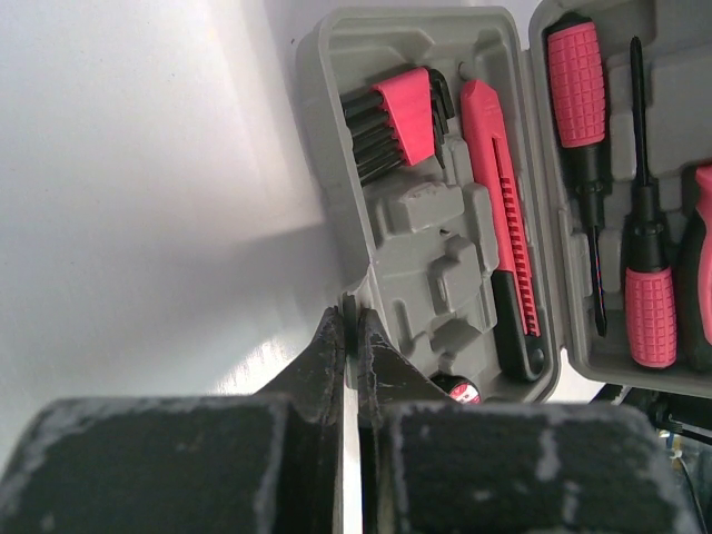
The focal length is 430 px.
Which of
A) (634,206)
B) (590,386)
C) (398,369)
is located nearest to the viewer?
(398,369)

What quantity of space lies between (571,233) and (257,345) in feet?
0.58

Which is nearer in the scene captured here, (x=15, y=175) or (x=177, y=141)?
(x=15, y=175)

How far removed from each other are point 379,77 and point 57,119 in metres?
0.11

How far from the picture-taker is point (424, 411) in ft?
0.13

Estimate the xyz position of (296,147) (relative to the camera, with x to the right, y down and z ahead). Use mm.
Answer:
(-22, -42, 150)

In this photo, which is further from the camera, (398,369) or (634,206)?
(634,206)

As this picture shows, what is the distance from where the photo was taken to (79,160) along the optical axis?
0.11 m

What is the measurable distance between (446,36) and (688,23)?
0.339ft

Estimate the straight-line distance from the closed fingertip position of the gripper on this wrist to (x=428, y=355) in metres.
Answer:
0.06

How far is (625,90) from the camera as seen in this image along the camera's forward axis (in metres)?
0.20

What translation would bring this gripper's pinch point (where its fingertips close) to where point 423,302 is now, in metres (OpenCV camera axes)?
(0.029, -0.004, 0.035)

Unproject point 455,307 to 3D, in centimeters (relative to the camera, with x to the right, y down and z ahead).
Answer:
(4.2, 1.7, 18.9)

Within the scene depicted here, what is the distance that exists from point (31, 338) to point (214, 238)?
0.176ft

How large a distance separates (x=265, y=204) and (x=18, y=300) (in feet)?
0.24

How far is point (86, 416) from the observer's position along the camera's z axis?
0.110 ft

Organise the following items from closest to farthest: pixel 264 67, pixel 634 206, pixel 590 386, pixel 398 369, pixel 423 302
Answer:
pixel 398 369, pixel 264 67, pixel 423 302, pixel 634 206, pixel 590 386

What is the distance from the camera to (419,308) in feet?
0.60

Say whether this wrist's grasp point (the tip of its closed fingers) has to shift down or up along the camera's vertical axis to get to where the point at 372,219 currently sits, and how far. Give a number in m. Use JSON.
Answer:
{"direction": "up", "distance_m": 0.037}

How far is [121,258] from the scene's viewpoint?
0.391 feet

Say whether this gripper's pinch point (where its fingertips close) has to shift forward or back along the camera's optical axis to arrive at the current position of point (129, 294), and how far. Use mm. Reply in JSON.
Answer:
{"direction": "back", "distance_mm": 29}

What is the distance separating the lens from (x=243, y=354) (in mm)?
144

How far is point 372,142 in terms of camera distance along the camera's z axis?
162 millimetres

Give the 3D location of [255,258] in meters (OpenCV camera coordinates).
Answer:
(-0.035, -0.003, 0.145)

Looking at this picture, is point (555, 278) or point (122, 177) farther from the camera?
point (555, 278)

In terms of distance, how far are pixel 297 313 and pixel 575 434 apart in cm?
13.1

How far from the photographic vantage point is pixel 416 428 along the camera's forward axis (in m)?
0.04
